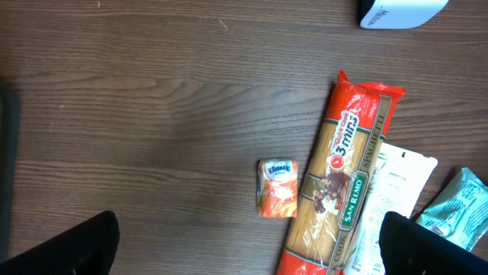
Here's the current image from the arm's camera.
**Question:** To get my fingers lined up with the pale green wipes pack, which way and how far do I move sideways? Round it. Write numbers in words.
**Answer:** twenty-eight centimetres to the right

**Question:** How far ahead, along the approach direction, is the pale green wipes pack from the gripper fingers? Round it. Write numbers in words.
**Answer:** eighteen centimetres

